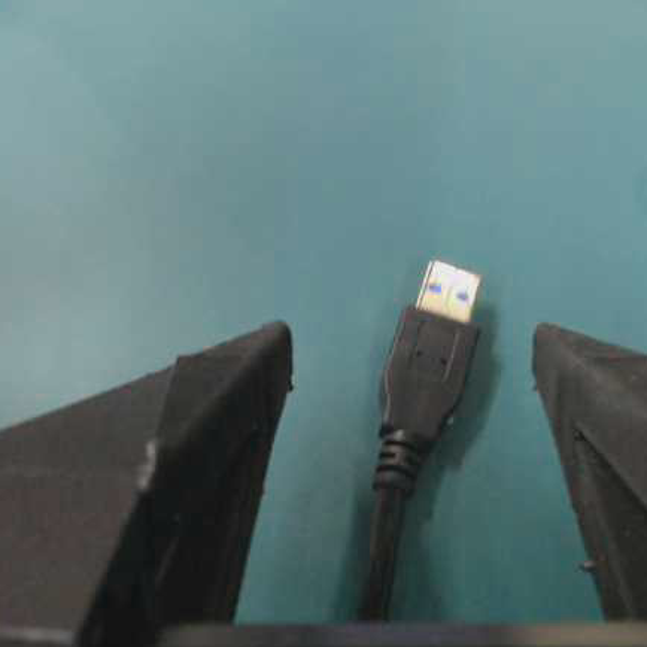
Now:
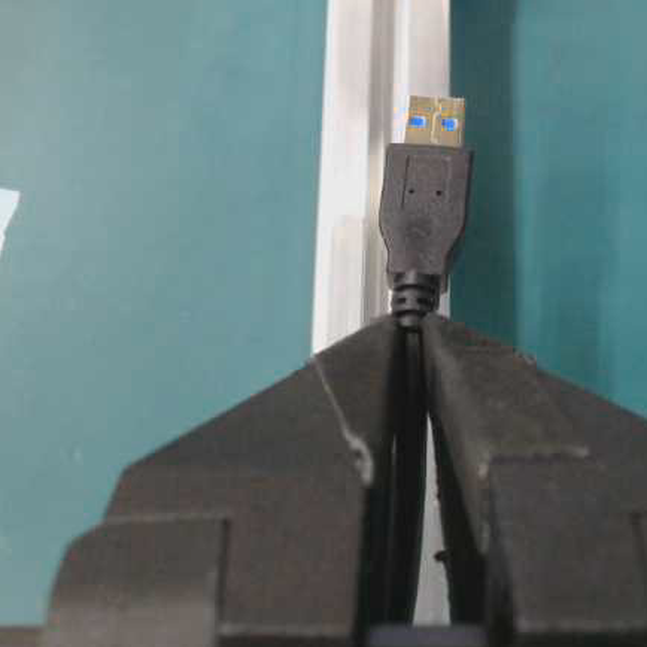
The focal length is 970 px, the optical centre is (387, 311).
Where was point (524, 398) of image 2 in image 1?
on the gripper
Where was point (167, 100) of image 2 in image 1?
[602, 245]
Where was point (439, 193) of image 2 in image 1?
moved
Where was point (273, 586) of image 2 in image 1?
on the gripper
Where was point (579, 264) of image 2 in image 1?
out of view
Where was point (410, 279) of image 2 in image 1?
moved
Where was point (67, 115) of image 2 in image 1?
[497, 266]
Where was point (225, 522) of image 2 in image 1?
on the gripper
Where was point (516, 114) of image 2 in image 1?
out of view
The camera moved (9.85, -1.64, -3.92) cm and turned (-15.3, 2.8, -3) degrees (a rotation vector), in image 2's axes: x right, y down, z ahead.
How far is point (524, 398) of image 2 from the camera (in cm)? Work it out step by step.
Match in image 1: it moves with the camera, so can't triangulate
Estimated depth ≈ 10.0 cm
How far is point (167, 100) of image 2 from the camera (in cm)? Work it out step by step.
Match in image 1: (602, 245)
Lens distortion: small
Corrected for the turn = (602, 245) rotated by (15.3, -2.8, 3) degrees = (573, -14)
Disparity in x = 573 - 167 = 406 px
Pixels from centre = 573 - 387 = 186 px
Depth = (focal length · move right - pixels from centre · move ahead) / disparity = (970 · 9.85 - 186 · (-3.92)) / 406 = (9554.5 - (-729.12)) / 406 = 10283.62 / 406 = 25.3 cm
